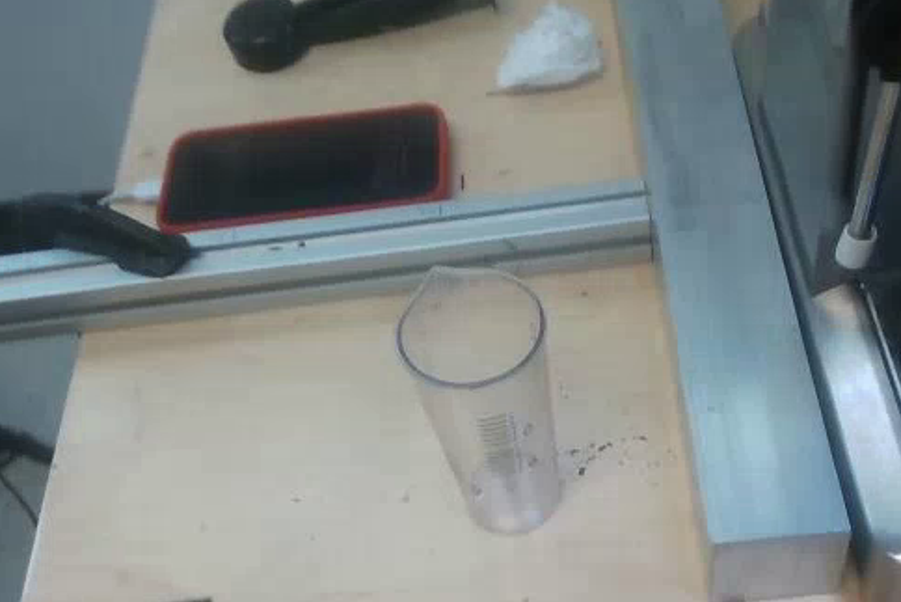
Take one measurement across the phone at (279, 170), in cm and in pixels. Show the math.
Real span ≈ 15.2 cm
Endpoints: (160, 185), (450, 149)
Span in the image = √((450 - 160)² + (185 - 149)²) = 292 px
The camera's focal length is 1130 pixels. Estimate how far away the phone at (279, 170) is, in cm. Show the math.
Distance = focal length × real span / span in the image = 1130 × 15.2 / 292 = 58.8 cm
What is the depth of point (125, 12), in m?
1.354
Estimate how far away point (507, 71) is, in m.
0.629
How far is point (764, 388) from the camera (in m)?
0.441
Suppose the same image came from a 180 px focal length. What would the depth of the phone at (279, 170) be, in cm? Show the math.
Distance = focal length × real span / span in the image = 180 × 15.2 / 292 = 9.4 cm
